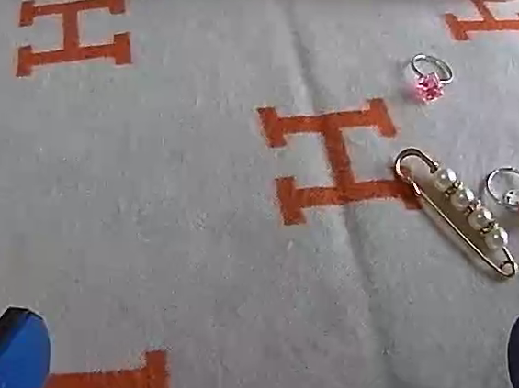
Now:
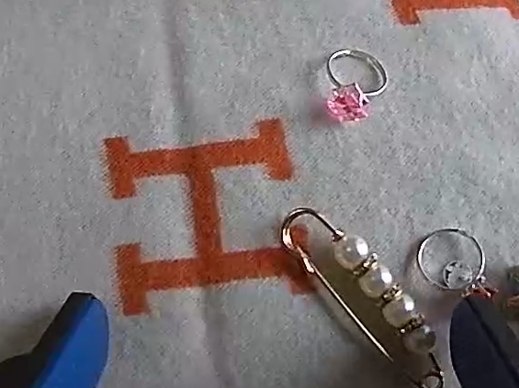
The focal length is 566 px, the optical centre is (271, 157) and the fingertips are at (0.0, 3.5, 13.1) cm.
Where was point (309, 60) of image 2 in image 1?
[398, 60]
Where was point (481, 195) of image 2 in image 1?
out of view
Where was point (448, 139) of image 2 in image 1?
[498, 113]
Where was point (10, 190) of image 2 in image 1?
[186, 140]
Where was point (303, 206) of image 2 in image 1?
[408, 147]
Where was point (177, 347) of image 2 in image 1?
[327, 246]
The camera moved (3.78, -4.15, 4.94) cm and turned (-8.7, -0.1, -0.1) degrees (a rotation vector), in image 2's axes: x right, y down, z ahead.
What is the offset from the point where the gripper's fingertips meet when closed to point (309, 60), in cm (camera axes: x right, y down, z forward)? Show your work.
Match in image 1: (398, 60)
Lens distortion: small
With the camera's turn undone = (398, 60) rotated by (8.7, 0.1, 0.1) degrees = (404, -31)
Disparity in x = 404 - 309 = 95 px
Pixels from centre = 404 - 271 = 133 px
Depth = (focal length * move right - pixels from centre * move ahead) / disparity = (566 * 3.78 - 133 * 4.94) / 95 = (2139.48 - 657.02) / 95 = 1482.46 / 95 = 15.6 cm
Right of the camera = (x - centre x) * depth / focal length = (309 - 271) * 15.6 / 566 = 1.0 cm
Down from the camera = (y - centre y) * depth / focal length = (60 - 157) * 15.6 / 566 = -2.7 cm
Offset = (right, down, depth) - fingertips = (1.0, -2.7, 15.6) - (0.0, 3.5, 13.1) = (1.0, -6.2, 2.5) cm
Is that point where the fingertips would close? no
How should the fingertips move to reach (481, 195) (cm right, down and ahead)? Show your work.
Match in image 1: out of view, so can't triangulate
Depth ~ 13.8 cm
Right of the camera ~ 5.4 cm
Down from the camera ~ 1.0 cm
Offset = (right, down, depth) - fingertips = (5.4, 1.0, 13.8) - (0.0, 3.5, 13.1) = (5.4, -2.5, 0.7) cm
Is that point where the fingertips would close? no
